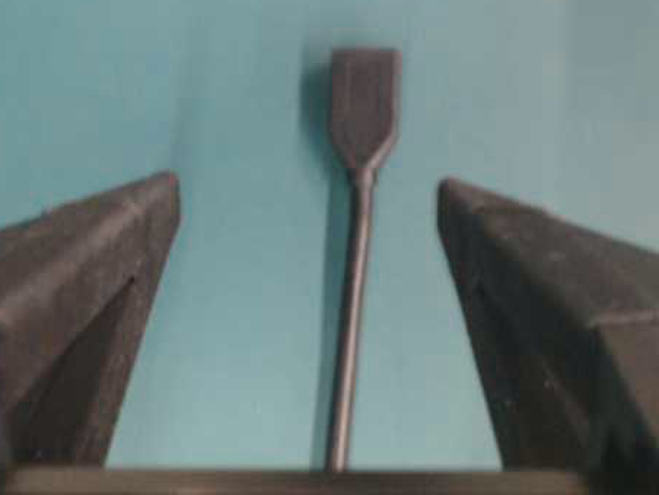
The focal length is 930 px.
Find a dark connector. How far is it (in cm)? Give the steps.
Location: (363, 104)
Endpoints: (353, 413), (366, 48)
Apparent size = sqrt((366 - 353)^2 + (413 - 48)^2) = 365 px
Real size: about 9.3 cm
Depth = focal length * real size / apparent size = 930 * 9.3 / 365 = 23.7 cm
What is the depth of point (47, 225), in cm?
11.0
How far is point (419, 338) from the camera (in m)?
0.239
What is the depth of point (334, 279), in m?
0.240
